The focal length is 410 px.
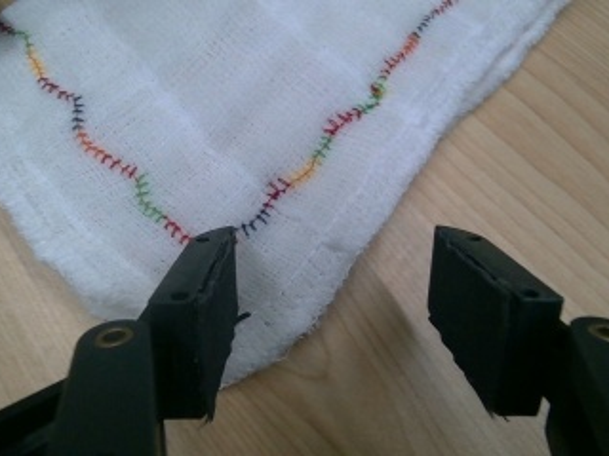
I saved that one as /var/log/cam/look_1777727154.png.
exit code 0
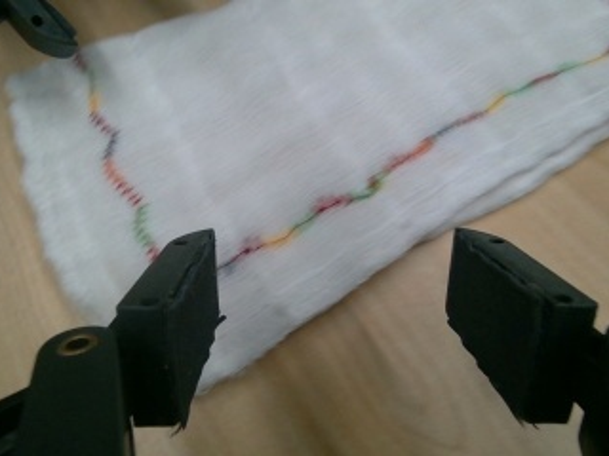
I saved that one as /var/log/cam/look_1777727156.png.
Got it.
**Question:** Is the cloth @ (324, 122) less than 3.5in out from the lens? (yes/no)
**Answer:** no

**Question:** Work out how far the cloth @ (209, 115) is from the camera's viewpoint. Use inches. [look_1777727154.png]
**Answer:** 4.6in

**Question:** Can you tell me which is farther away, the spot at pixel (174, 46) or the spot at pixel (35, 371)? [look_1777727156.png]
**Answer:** the spot at pixel (174, 46)

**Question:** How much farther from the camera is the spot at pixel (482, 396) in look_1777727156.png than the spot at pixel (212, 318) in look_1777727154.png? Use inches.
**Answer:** 2.1in

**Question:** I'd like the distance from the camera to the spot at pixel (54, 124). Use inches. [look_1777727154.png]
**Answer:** 4.2in

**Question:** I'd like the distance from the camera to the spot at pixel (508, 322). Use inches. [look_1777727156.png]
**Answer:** 3.0in

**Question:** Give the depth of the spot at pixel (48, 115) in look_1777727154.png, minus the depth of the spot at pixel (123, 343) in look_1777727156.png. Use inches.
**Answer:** 1.6in

